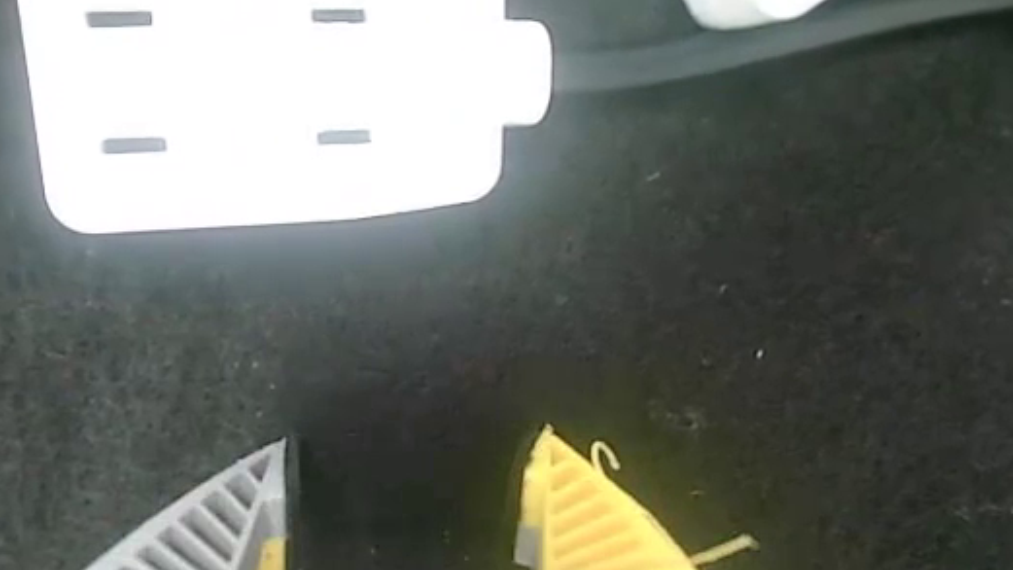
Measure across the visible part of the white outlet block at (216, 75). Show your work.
Physical span ≈ 5.5 cm
Edge pixels: (28, 75), (551, 75)
Span in the image = 551 - 28 = 523 px
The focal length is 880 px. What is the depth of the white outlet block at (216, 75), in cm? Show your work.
Distance from the camera = focal length · physical span / span in the image = 880 · 5.5 / 523 = 9.3 cm
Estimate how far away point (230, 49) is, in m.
0.087
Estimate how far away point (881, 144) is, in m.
0.115
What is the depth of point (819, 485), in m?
0.129
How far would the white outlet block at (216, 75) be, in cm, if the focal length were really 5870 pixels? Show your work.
Distance from the camera = focal length · physical span / span in the image = 5870 · 5.5 / 523 = 61.7 cm
